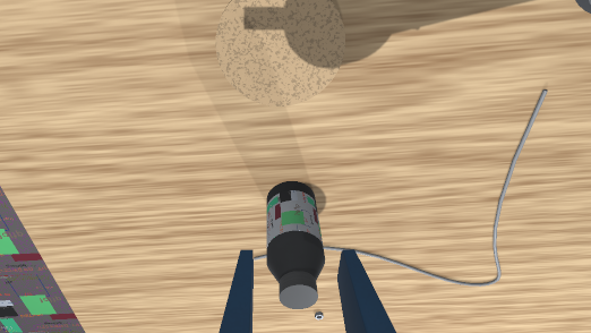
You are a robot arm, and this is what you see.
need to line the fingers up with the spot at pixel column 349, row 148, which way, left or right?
right
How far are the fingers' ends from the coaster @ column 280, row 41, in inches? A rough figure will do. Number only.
9
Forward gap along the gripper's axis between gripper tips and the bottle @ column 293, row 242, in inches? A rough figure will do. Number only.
6
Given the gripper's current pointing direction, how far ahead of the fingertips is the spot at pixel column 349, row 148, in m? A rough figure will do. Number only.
0.23
